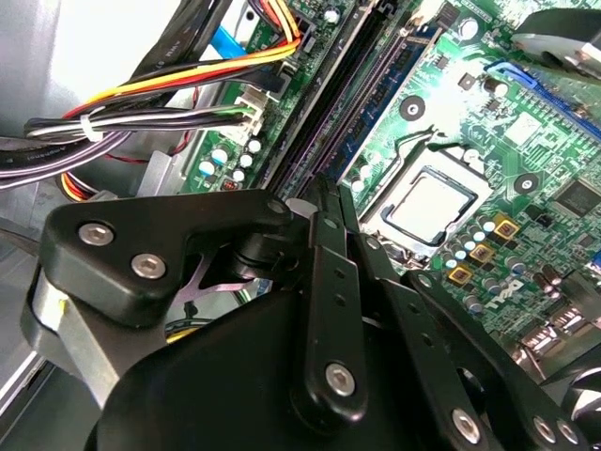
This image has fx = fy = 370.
Operator: Which has the lower depth value, pixel (275, 349) or pixel (376, 163)?
Robot: pixel (275, 349)
Operator: which is deeper pixel (325, 133) or pixel (281, 67)
Robot: pixel (325, 133)
Operator: how far pixel (325, 133) from pixel (376, 163)
I need it in centimeters.
Robot: about 3.2 cm
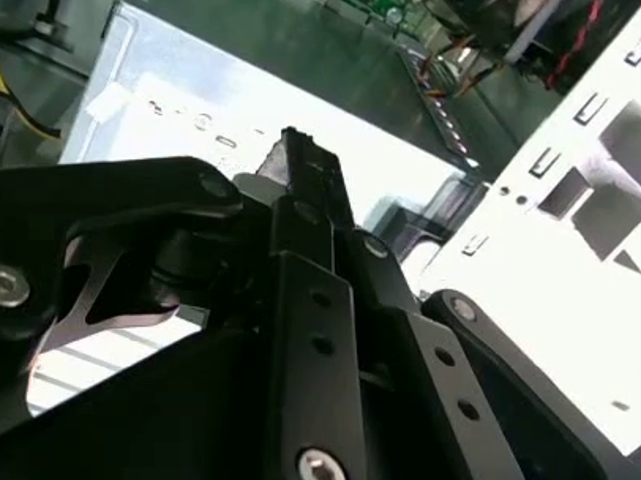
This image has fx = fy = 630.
Operator: Which has the lower depth value, pixel (269, 21) or pixel (438, 38)?
Robot: pixel (269, 21)
Operator: which is deeper pixel (591, 221) or pixel (569, 111)
Robot: pixel (591, 221)
Operator: how far pixel (438, 38) from pixel (109, 253)
I need it in centimeters.
Robot: about 26.3 cm
